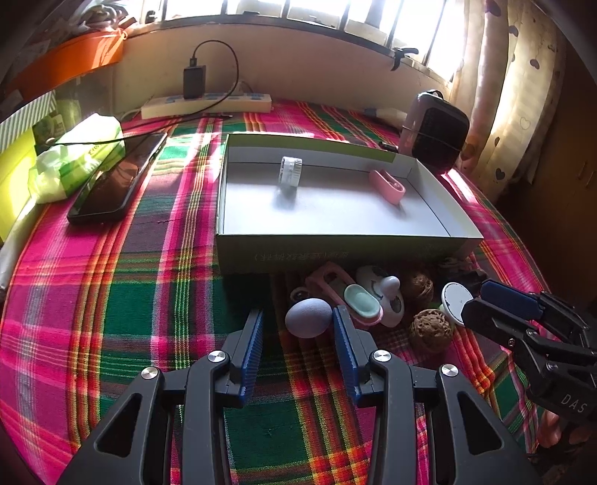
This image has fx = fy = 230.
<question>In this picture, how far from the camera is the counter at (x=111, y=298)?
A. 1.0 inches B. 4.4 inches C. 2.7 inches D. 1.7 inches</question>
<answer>B</answer>
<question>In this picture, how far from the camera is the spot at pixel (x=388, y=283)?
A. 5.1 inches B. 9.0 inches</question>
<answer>A</answer>
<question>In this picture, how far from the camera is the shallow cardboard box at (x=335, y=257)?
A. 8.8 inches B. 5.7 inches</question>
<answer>B</answer>
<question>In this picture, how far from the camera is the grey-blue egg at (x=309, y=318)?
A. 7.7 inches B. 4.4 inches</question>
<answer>B</answer>
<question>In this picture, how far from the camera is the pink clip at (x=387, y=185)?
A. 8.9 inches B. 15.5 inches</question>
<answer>A</answer>
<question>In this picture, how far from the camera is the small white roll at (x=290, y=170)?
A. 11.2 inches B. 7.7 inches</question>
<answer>B</answer>
